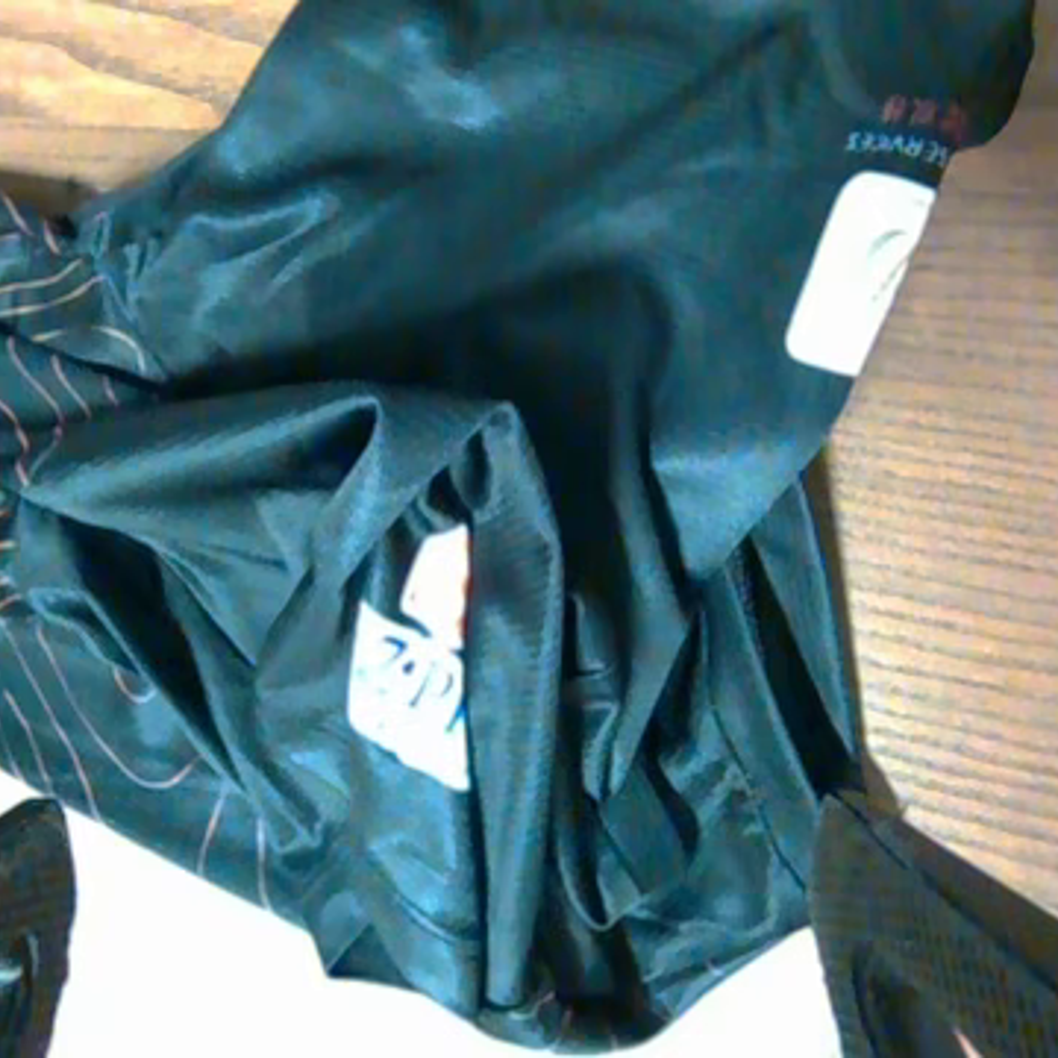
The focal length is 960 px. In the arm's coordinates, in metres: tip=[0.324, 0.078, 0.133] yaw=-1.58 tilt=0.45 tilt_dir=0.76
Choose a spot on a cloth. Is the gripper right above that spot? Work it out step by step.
Cloth: at (257, 480)
Spot straight below the gripper: (603, 641)
Gap right in the image ≈ -0.079 m
Gap up in the image ≈ 0.030 m
Image right, in the arm's axes = (cos(yaw), sin(yaw)) = (cos(-1.58), sin(-1.58)) = (-0.009, -1.000)
Image up, in the arm's axes = (-sin(yaw), cos(yaw)) = (1.000, -0.009)
Move = gap right × image right + gap up × image up = -0.079 × (-0.009, -1.000) + 0.030 × (1.000, -0.009) = (0.031, 0.079) m
Goal = tip + move = (0.324, 0.078) + (0.031, 0.079) = (0.355, 0.157) m
Distance to move = √(0.031² + 0.079²) = 0.085 m
Lined up (within 0.02 m)? 0.085 ≥ 0.02, so no
